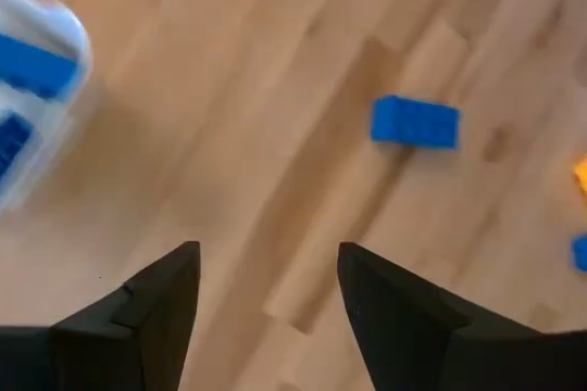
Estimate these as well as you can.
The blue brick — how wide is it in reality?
3.4 centimeters
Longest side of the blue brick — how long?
6.7 centimeters
